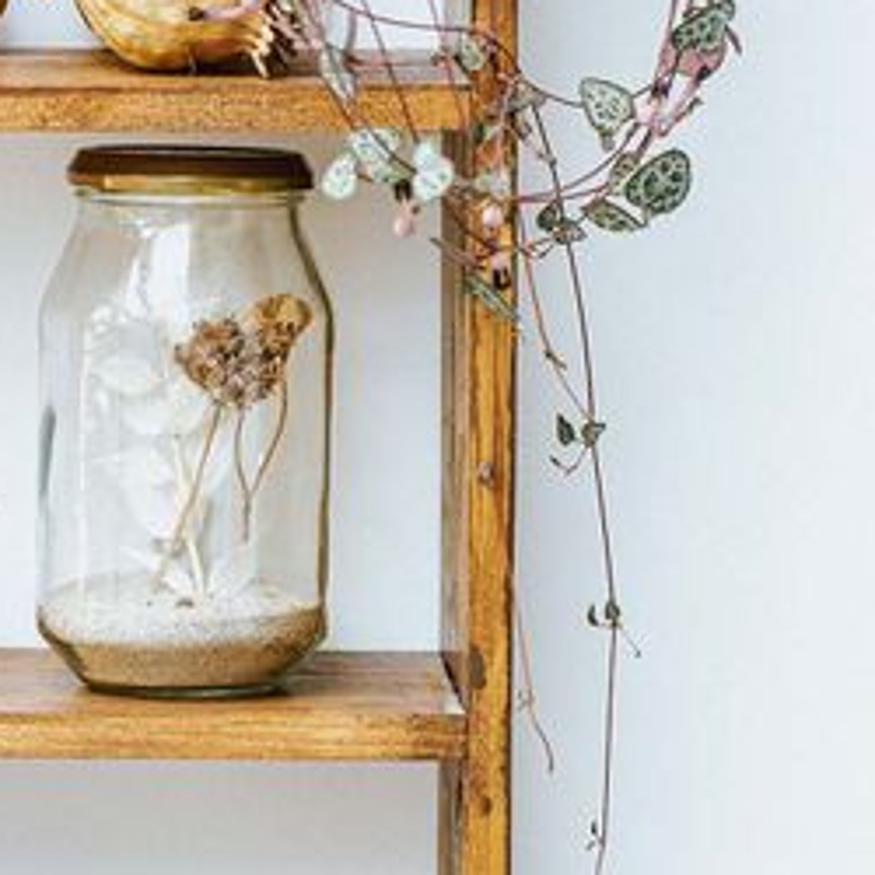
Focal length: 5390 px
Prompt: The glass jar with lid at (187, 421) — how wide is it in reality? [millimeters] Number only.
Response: 65

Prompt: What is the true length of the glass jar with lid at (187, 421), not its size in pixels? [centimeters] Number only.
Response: 12.3

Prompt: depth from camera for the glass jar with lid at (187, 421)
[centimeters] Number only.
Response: 124.1

